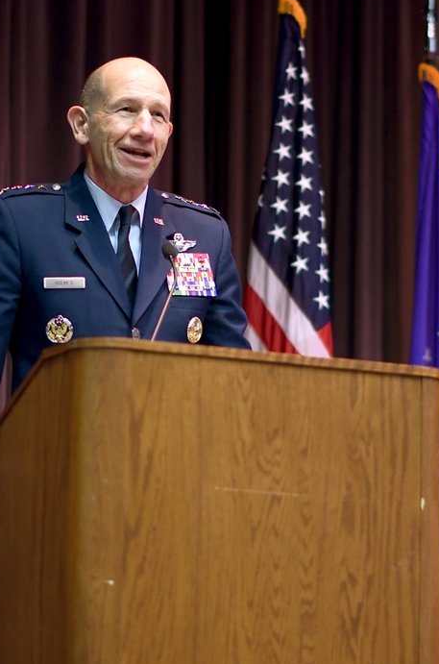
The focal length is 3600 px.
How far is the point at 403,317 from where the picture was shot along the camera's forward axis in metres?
10.9

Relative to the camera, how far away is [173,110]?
1036 centimetres

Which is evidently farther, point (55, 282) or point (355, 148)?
point (355, 148)

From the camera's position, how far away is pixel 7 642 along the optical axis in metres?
4.77

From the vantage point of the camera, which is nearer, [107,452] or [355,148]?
[107,452]

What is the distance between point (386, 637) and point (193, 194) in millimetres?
5836

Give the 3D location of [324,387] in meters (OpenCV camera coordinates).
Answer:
(0.13, 0.07, 4.59)

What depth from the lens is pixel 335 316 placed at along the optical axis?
10792mm

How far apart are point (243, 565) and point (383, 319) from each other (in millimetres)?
6501

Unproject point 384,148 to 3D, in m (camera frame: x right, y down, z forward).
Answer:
(0.51, -0.56, 11.00)

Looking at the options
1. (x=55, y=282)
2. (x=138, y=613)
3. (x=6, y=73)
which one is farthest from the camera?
(x=6, y=73)

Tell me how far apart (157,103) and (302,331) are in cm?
394

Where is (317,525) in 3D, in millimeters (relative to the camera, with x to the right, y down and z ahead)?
(123, 243, 4526)

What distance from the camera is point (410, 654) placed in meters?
4.61

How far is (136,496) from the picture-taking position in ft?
14.3

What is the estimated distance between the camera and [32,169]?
9.79m

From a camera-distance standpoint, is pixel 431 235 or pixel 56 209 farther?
pixel 431 235

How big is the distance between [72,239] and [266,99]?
17.1 feet

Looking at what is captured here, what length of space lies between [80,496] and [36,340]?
1333 millimetres

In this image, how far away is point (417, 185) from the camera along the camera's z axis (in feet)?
35.6

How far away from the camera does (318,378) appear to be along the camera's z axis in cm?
459

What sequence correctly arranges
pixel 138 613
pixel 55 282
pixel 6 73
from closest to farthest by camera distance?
1. pixel 138 613
2. pixel 55 282
3. pixel 6 73

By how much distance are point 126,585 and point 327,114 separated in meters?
6.74
